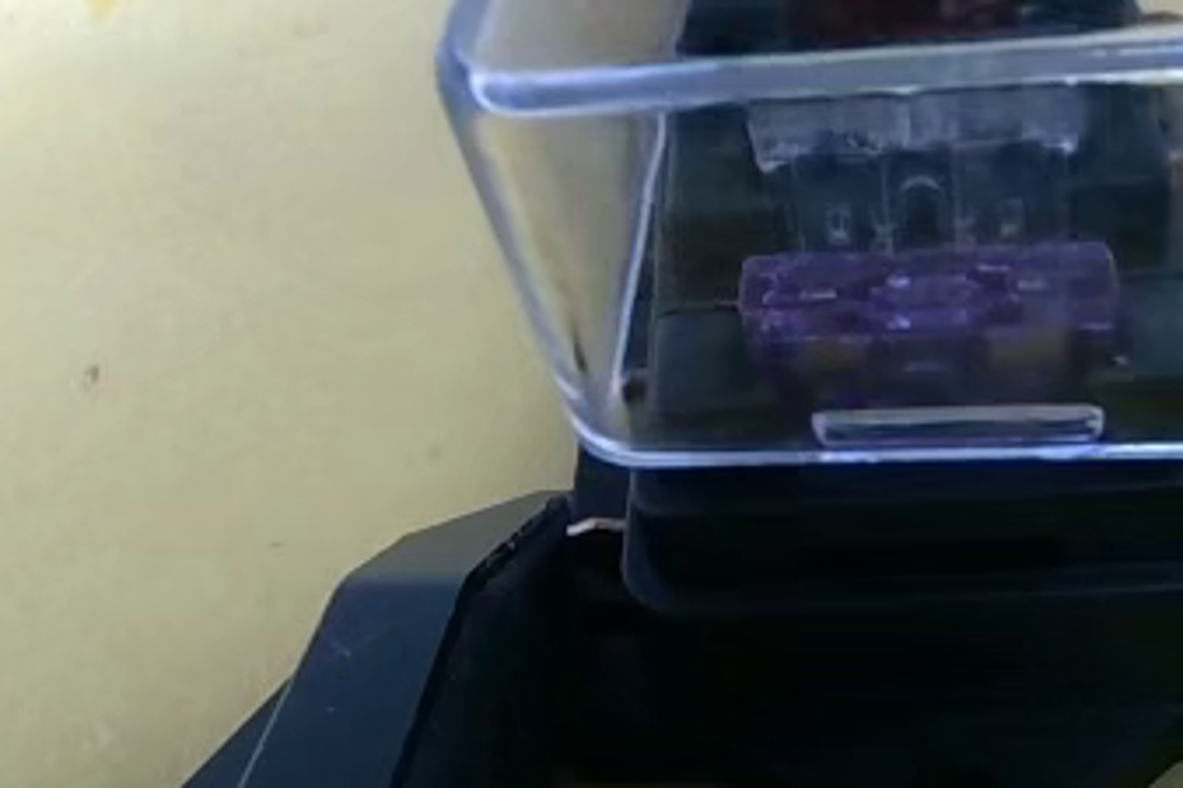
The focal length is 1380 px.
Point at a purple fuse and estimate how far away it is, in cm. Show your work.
Position in the image: (964, 323)
Edges: (748, 334), (1115, 319)
Size in the image = sqrt((1115 - 748)^2 + (334 - 319)^2) = 367 px
Actual size ≈ 1.9 cm
Distance from the camera = focal length * actual size / size in the image = 1380 * 1.9 / 367 = 7.1 cm
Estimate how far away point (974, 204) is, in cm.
7.1
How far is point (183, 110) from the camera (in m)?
0.156
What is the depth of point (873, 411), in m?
0.073
